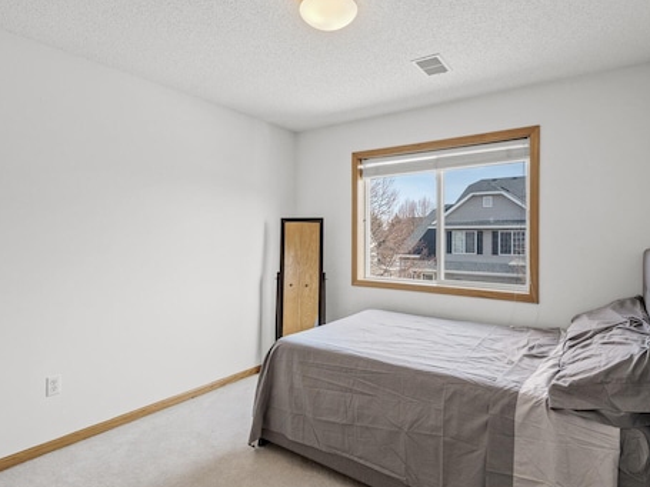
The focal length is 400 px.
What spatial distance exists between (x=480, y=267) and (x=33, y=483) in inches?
130

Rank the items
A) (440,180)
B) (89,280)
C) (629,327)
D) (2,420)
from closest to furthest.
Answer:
(629,327), (2,420), (89,280), (440,180)

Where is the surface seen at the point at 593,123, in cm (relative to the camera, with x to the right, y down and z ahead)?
(186, -83, 276)

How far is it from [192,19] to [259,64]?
0.62 meters

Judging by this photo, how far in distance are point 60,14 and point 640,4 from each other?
2999 mm

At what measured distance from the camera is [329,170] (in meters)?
4.14

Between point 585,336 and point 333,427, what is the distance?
1.41 meters

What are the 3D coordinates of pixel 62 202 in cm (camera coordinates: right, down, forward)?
(-168, -27, 255)

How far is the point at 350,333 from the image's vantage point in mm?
2722

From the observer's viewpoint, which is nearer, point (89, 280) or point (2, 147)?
point (2, 147)

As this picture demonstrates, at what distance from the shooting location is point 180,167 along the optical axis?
127 inches

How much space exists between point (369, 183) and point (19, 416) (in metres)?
3.22

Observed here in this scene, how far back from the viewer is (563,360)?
1.86 m

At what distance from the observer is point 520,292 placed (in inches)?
122

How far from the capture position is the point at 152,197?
9.97 feet

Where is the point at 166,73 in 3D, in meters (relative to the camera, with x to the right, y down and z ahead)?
(-1.15, -1.23, 2.88)

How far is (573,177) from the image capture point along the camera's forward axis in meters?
2.83

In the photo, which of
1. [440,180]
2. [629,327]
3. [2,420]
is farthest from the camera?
[440,180]

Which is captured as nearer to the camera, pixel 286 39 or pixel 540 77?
pixel 286 39

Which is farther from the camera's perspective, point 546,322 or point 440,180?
point 440,180

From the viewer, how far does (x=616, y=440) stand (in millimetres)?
1490

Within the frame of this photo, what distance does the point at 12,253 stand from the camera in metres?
2.33

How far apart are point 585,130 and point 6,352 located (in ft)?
13.0
